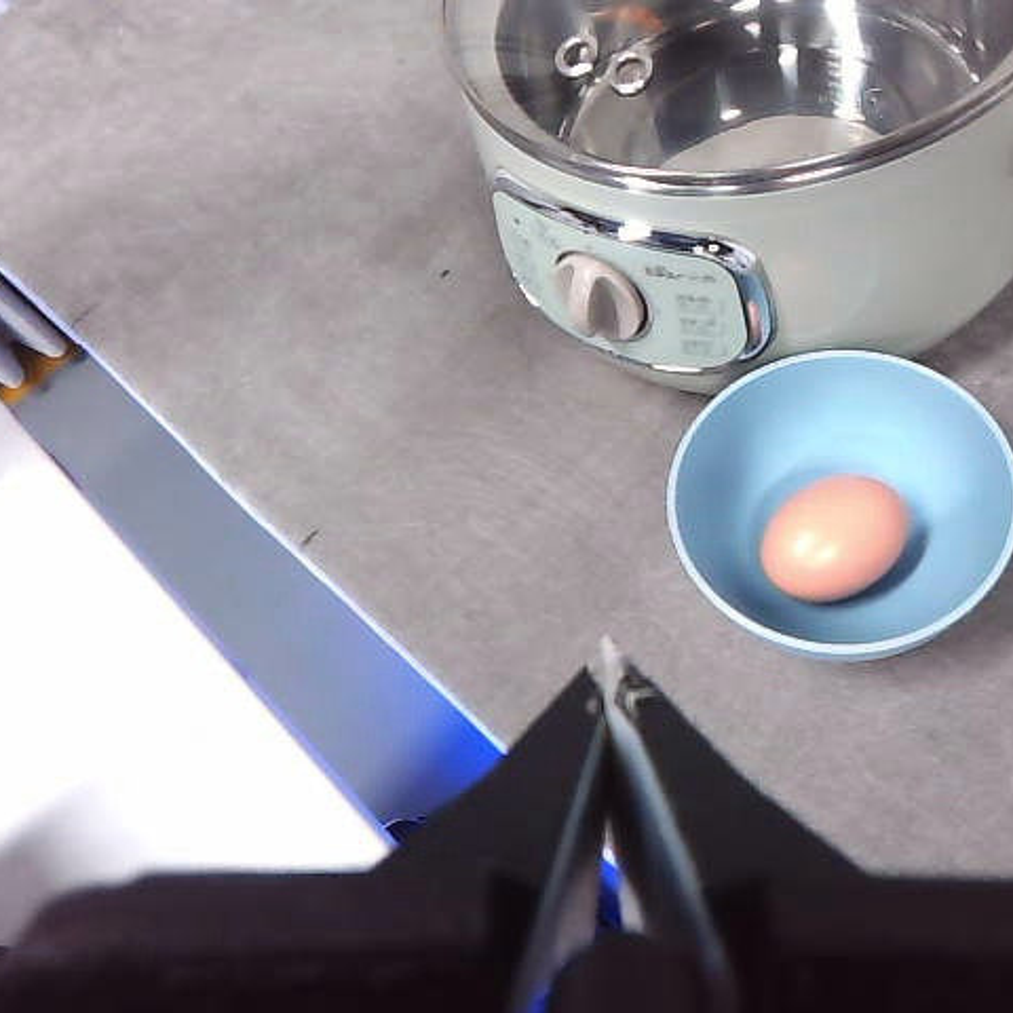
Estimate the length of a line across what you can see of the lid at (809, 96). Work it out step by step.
True span ≈ 18.2 cm
Endpoints: (469, 96), (1001, 96)
Span in the image = 1001 − 469 = 532 px
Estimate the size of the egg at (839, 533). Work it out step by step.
True span ≈ 5.6 cm
Endpoints: (774, 583), (896, 492)
Span in the image = √((896 − 774)² + (583 − 492)²) = 152 px
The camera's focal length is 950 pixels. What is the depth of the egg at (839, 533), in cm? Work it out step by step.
Distance from the camera = focal length × true span / span in the image = 950 × 5.6 / 152 = 35.0 cm
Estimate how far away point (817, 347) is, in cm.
36.3
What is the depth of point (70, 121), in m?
0.614
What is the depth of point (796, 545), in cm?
34.4
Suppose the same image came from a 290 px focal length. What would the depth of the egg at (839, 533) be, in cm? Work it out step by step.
Distance from the camera = focal length × true span / span in the image = 290 × 5.6 / 152 = 10.7 cm
